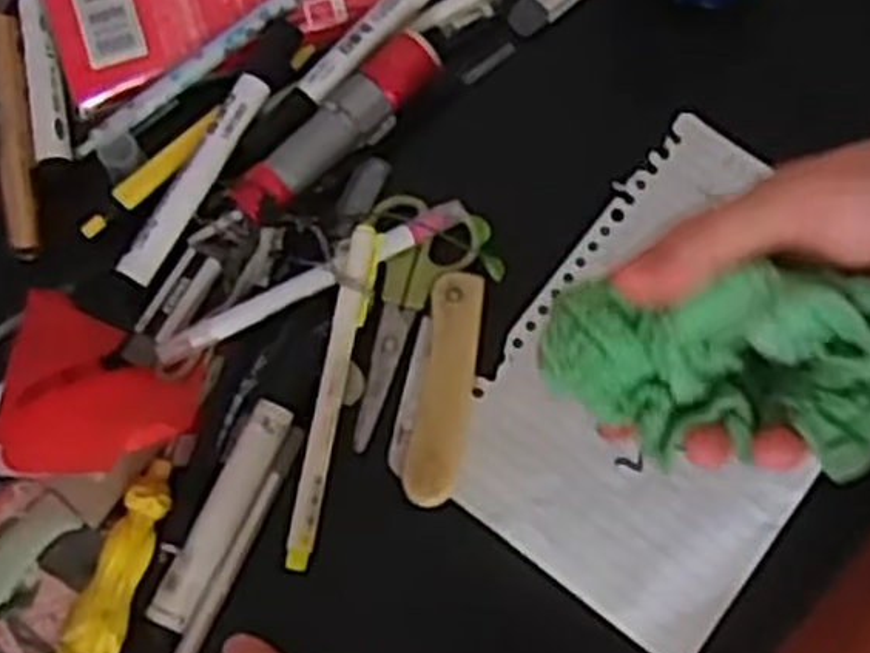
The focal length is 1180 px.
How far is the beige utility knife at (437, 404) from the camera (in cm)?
50.3
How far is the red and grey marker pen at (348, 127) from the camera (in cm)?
53.1
